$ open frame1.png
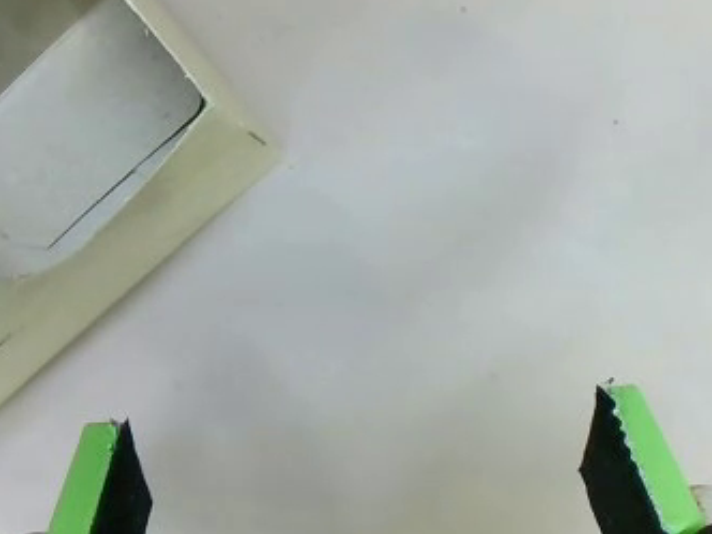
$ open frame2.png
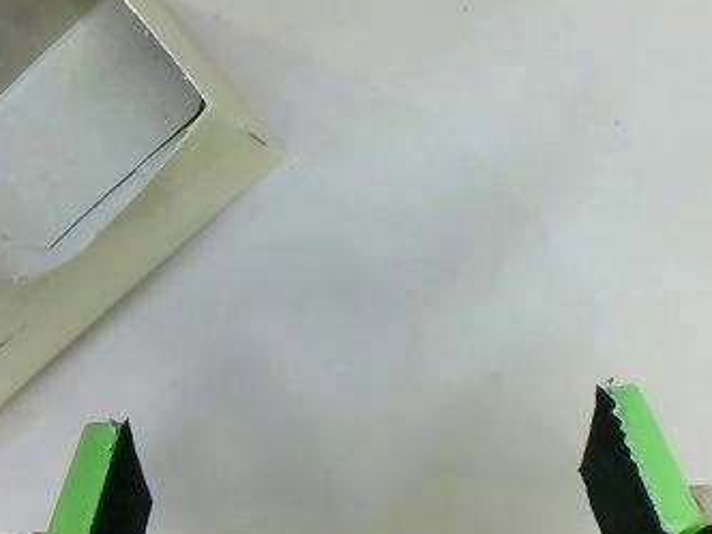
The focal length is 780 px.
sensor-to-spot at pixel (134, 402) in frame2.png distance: 0.25 metres
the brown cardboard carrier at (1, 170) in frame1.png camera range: 0.25 metres
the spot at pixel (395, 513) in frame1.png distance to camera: 0.24 metres
